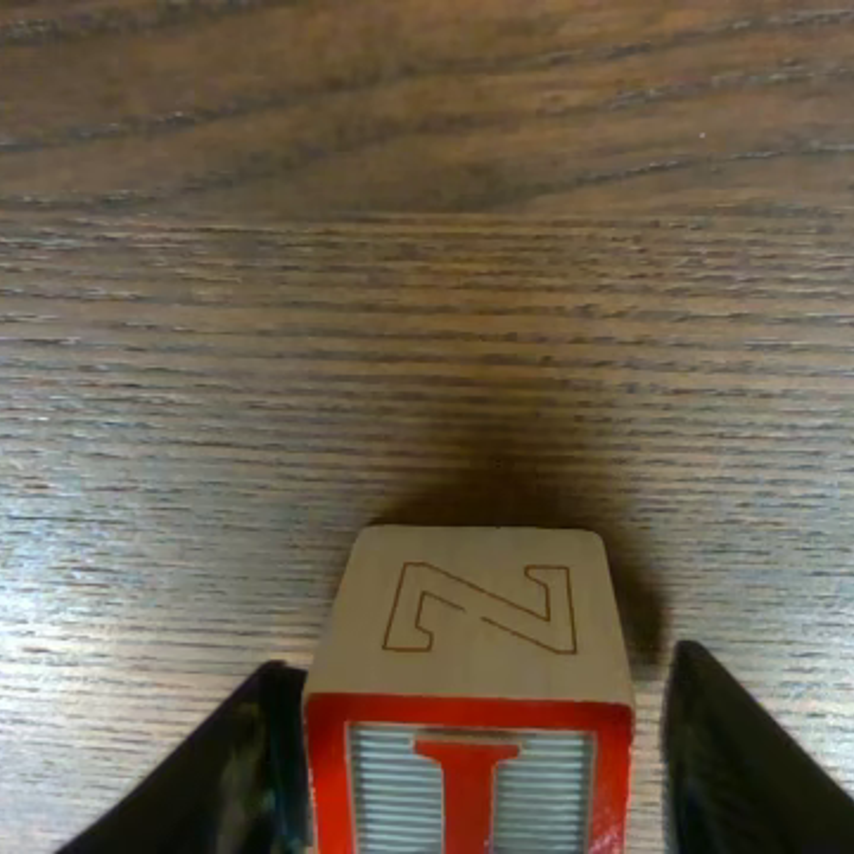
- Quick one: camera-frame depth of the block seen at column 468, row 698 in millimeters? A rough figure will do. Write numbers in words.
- sixty-nine millimetres
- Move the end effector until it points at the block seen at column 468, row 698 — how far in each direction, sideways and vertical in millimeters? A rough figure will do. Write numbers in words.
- right by two millimetres / up by twenty millimetres
